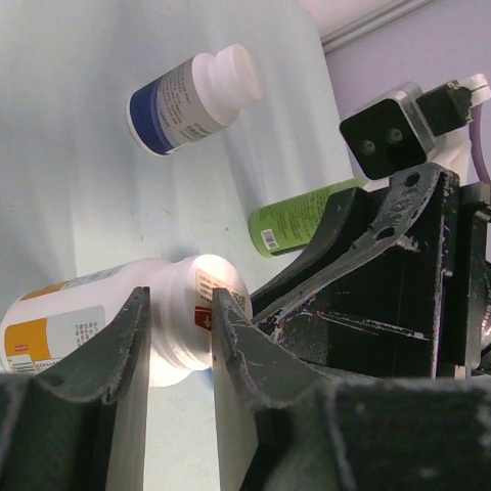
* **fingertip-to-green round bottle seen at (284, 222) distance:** 26.3 centimeters.
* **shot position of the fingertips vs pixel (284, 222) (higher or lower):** Lower.
